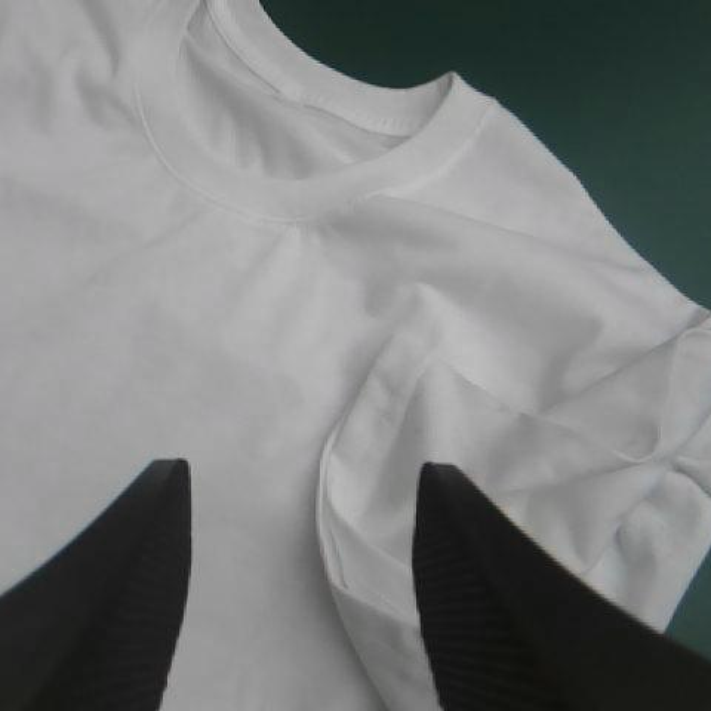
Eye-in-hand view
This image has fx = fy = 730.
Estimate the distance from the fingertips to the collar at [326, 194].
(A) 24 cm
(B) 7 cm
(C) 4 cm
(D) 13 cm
(A) 24 cm
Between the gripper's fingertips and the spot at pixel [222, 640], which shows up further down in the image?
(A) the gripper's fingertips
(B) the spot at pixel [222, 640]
(B) the spot at pixel [222, 640]
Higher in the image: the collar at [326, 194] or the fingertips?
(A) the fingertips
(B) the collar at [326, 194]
(B) the collar at [326, 194]
